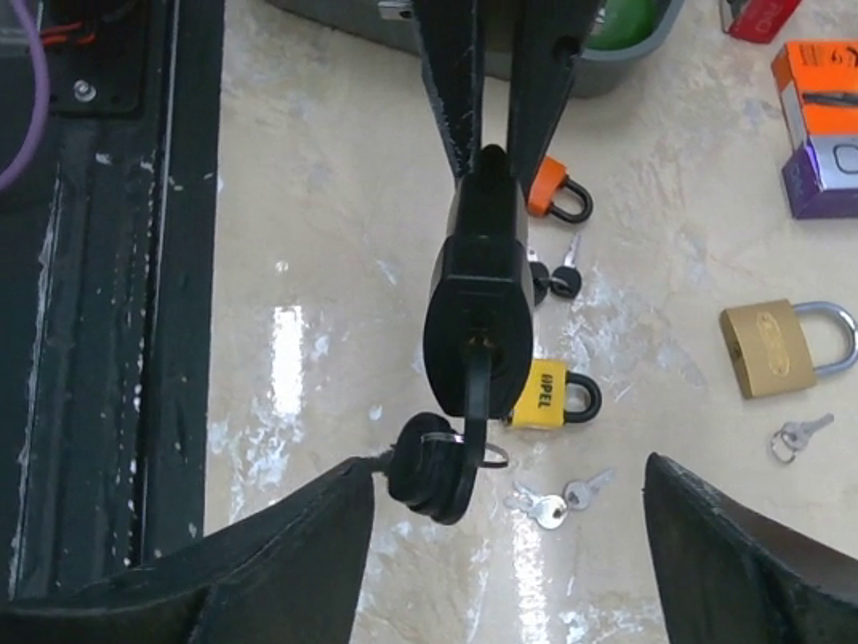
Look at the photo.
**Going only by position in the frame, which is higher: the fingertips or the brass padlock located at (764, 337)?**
the brass padlock located at (764, 337)

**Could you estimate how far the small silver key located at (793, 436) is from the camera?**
442 millimetres

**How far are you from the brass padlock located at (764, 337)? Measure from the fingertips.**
349 millimetres

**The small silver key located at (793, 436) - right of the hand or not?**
yes

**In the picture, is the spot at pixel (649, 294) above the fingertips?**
yes

